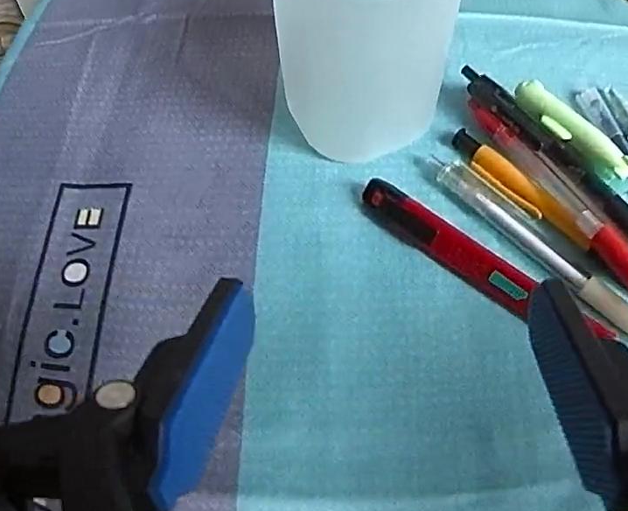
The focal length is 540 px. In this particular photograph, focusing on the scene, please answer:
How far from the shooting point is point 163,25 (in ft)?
0.928

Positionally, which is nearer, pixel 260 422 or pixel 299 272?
pixel 260 422

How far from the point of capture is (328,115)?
0.700ft

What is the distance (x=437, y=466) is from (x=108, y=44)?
27.3cm

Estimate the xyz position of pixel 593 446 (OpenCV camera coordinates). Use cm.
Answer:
(4.4, 3.4, 7.6)

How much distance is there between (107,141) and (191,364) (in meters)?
0.191

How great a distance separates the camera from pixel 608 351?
86 millimetres

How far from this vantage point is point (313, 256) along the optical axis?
0.221m

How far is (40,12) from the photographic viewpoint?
0.297 m

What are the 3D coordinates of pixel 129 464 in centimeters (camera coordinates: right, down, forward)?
(-3.0, 3.4, 7.7)

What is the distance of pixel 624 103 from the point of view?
239 millimetres

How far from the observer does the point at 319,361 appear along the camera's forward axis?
0.203 m

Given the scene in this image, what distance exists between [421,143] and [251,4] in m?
0.136

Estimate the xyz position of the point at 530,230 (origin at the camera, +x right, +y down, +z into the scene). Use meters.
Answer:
(0.091, -0.009, 0.214)

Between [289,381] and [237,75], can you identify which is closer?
[289,381]

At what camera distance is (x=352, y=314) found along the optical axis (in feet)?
0.691

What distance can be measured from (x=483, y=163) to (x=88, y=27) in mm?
243

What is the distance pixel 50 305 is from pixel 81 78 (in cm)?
13.0

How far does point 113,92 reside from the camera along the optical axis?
0.870ft

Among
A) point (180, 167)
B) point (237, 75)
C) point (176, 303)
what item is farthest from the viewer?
point (237, 75)

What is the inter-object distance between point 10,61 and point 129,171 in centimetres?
13.1

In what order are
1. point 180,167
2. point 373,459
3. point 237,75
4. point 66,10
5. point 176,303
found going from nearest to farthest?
point 373,459
point 176,303
point 180,167
point 237,75
point 66,10

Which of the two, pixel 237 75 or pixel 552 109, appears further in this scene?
pixel 237 75
